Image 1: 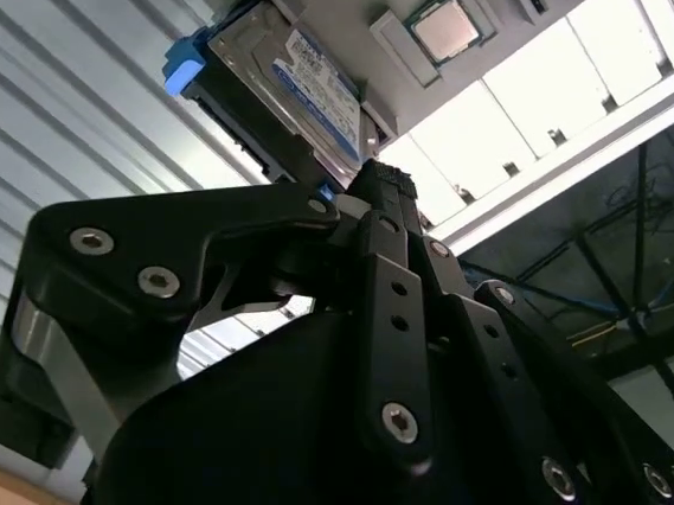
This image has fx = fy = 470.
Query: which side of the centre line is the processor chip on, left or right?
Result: Right.
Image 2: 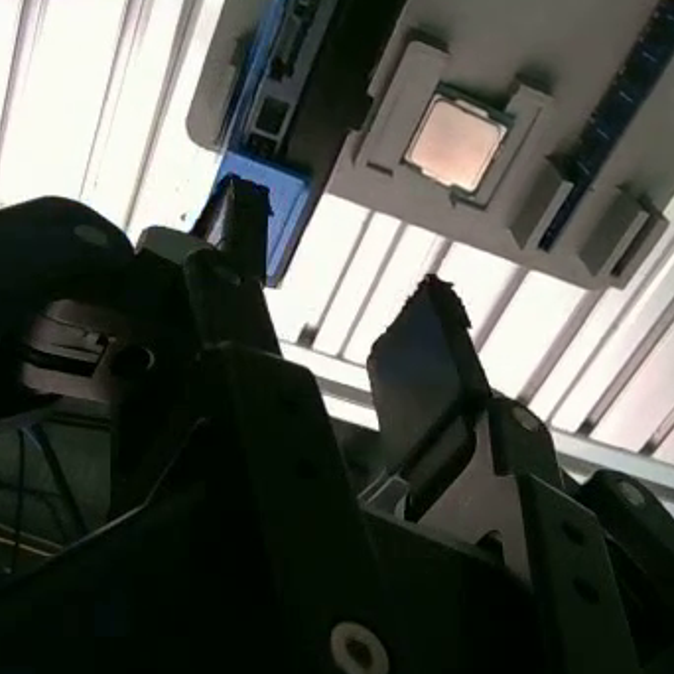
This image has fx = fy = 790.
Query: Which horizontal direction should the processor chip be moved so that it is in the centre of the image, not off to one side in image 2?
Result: Left.
